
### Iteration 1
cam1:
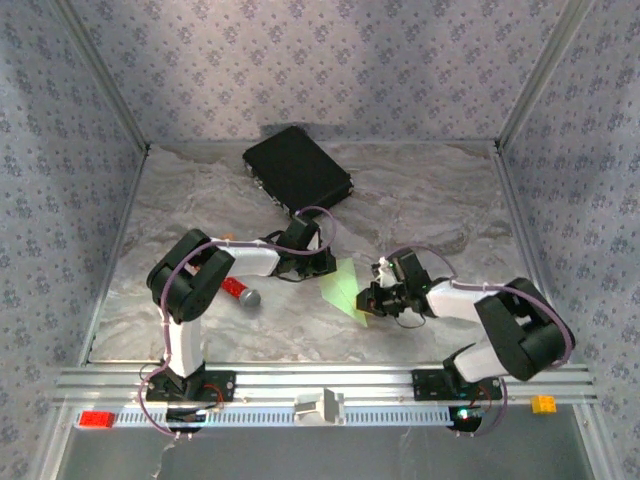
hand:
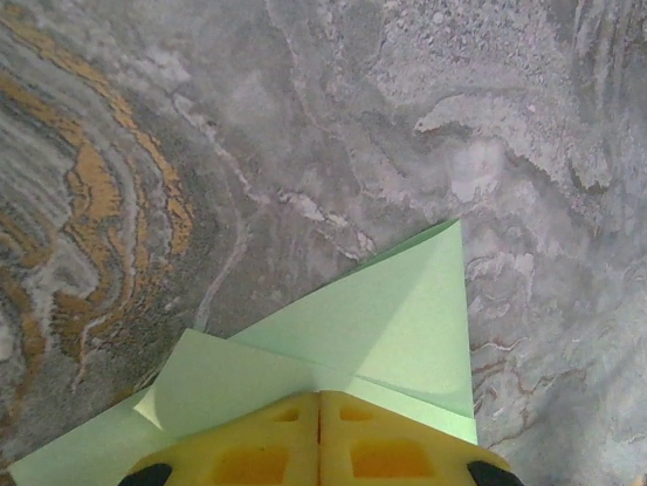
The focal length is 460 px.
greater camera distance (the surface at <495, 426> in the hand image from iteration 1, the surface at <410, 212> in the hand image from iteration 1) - the surface at <495, 426> in the hand image from iteration 1

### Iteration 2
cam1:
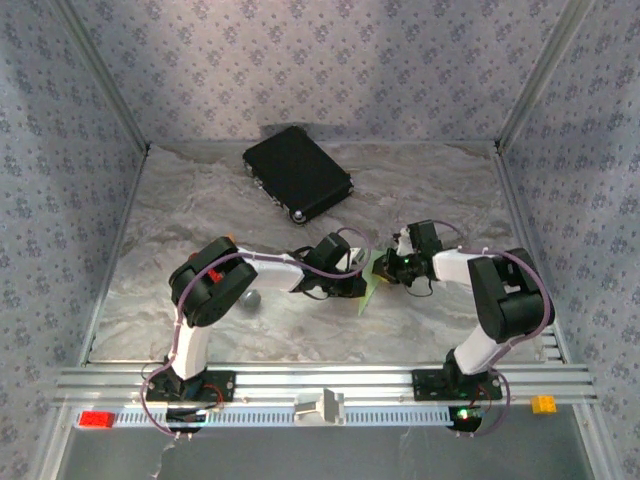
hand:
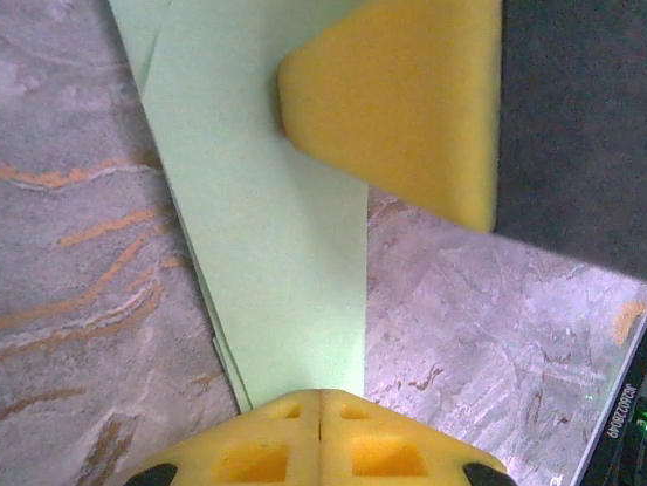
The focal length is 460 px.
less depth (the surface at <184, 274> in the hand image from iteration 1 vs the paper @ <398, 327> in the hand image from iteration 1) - the surface at <184, 274> in the hand image from iteration 1
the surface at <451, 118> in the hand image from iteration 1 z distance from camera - 4.3 in
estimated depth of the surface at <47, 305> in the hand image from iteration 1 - 2.3 in
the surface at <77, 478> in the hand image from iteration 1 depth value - 2.6 in
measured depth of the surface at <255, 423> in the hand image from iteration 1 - 3.0 in
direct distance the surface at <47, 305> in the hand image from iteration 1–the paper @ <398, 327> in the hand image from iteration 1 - 2.9 in
